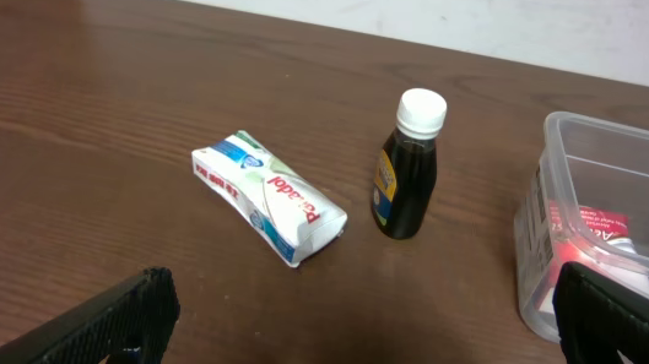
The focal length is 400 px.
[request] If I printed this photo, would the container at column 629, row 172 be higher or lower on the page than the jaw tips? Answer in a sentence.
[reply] The container at column 629, row 172 is higher in the photo.
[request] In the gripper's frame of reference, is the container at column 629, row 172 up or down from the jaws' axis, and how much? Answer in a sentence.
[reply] In the gripper frame, the vertical correction needed to align with the container at column 629, row 172 is 7.4cm down.
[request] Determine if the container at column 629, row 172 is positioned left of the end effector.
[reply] Nope.
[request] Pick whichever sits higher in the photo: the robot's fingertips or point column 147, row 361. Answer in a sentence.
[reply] The robot's fingertips are higher in the photo.
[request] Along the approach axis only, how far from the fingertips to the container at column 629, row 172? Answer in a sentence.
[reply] The approach-axis offset between the TCP and the container at column 629, row 172 is 18.2cm.
